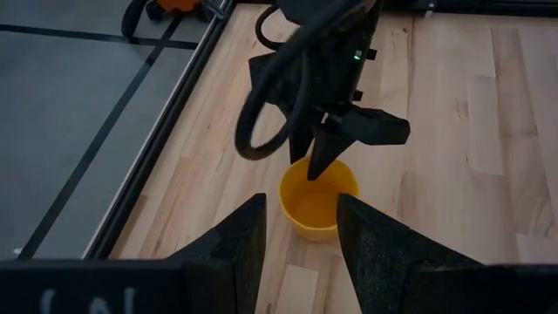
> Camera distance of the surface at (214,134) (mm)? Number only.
486
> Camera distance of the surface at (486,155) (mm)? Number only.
411
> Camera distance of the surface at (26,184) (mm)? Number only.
1543
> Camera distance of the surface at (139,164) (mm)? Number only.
451
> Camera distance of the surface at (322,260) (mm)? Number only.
366
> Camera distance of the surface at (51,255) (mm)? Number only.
1315
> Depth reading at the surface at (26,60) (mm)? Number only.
2111
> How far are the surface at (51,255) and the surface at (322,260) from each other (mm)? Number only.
1515
